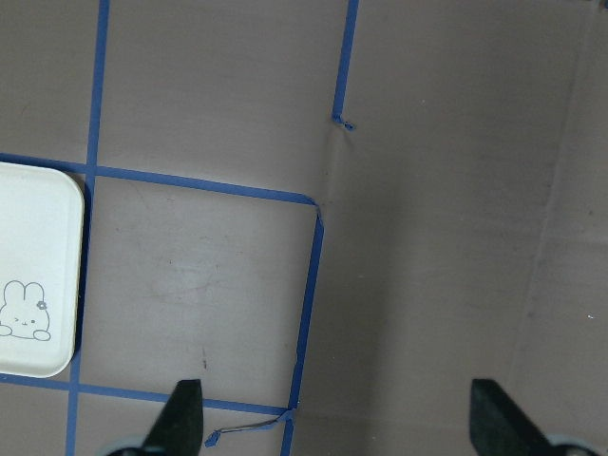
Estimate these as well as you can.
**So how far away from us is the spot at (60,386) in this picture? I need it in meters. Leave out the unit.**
0.480

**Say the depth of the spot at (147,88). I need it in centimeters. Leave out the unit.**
44.0

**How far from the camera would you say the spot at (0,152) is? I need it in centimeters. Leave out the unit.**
44.4

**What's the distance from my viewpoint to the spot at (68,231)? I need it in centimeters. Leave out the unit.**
45.4

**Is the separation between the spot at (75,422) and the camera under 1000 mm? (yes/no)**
Yes.

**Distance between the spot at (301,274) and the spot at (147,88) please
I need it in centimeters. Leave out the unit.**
24.5

